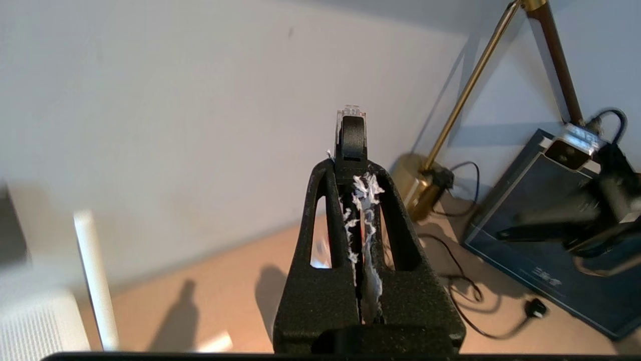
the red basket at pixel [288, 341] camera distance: no red basket in this image
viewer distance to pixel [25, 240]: 11.1 inches
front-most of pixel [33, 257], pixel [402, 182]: pixel [33, 257]
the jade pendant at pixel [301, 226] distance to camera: no jade pendant in view
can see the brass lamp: yes
